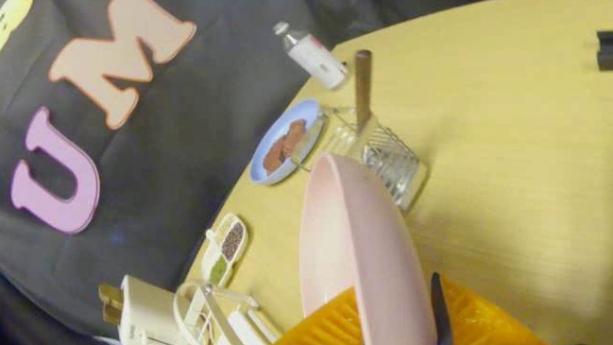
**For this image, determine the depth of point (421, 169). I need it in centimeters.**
29.7cm

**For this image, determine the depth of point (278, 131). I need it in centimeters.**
72.5cm

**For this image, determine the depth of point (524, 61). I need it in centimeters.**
29.1cm

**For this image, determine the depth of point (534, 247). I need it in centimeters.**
18.3cm

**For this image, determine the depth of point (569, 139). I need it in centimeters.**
20.0cm

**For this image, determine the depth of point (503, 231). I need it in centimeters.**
21.2cm

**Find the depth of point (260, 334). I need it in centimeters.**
35.9cm

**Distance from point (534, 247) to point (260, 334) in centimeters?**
34.9cm

